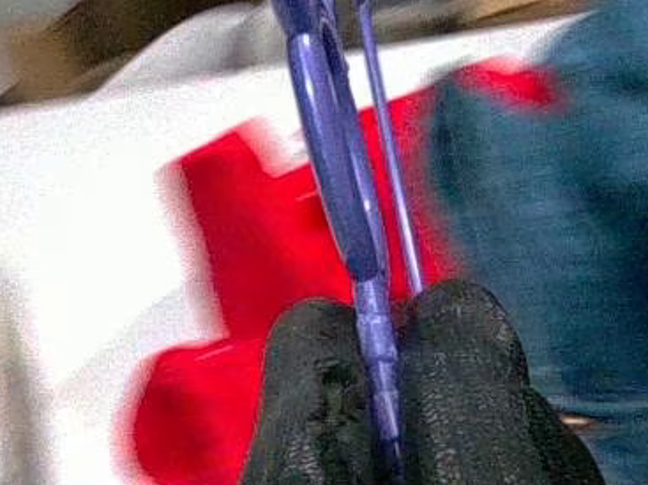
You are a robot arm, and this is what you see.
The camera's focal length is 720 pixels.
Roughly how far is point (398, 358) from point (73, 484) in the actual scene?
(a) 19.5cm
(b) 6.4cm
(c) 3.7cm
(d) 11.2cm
(a) 19.5cm
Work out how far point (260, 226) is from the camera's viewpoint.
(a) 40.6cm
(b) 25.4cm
(b) 25.4cm
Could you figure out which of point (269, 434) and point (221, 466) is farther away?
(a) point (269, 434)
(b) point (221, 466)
(b) point (221, 466)
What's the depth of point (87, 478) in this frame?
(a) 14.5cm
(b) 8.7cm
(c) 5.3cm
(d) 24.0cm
(d) 24.0cm
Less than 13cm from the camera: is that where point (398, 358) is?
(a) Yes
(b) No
(a) Yes
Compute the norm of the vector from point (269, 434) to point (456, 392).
1.8cm
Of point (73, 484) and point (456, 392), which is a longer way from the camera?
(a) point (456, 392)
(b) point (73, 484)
(b) point (73, 484)
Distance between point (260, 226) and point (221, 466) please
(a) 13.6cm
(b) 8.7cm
(b) 8.7cm
